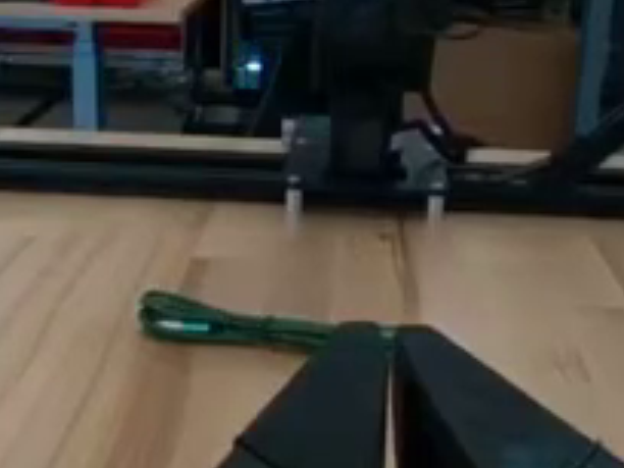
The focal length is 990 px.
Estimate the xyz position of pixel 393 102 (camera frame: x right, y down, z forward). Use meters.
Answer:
(0.062, -0.101, 0.756)

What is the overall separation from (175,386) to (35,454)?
83 mm

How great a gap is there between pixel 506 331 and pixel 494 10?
0.189 meters

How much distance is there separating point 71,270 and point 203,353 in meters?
0.149

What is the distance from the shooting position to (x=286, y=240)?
0.697m

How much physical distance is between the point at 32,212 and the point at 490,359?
1.221 feet

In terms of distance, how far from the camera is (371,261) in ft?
2.180

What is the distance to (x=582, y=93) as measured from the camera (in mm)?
2324

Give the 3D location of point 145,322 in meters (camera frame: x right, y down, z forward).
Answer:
(-0.092, 0.049, 0.550)

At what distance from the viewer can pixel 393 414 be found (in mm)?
101

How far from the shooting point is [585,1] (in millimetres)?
2319

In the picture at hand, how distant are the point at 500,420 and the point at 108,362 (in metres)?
0.458

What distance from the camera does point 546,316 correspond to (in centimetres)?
59.4

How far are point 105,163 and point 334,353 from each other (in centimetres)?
74.8

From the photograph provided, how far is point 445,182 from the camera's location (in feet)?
2.470

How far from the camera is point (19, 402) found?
47.6cm

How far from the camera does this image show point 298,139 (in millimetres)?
805

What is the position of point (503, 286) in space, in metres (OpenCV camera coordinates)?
(0.122, 0.033, 0.633)
